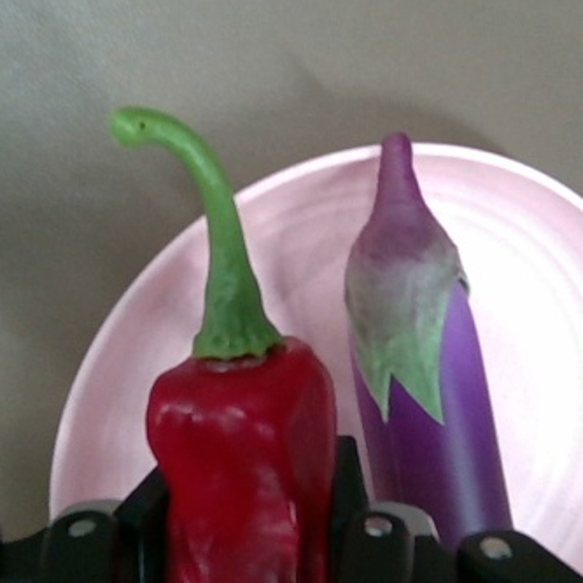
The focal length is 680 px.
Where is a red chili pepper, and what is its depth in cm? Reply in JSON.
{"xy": [242, 419], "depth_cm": 12.2}
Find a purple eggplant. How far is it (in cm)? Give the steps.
Pixel: (422, 386)
Opposite edges: (351, 353), (475, 330)
Size in the image = √((475 − 351)² + (353 − 330)²) = 126 px
Actual size ≈ 3.3 cm
Distance = focal length × actual size / size in the image = 680 × 3.3 / 126 = 17.8 cm
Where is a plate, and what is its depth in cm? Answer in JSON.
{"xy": [573, 328], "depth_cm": 23.0}
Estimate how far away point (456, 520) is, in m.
0.18
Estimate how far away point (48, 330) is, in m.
0.20
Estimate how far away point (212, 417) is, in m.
0.12
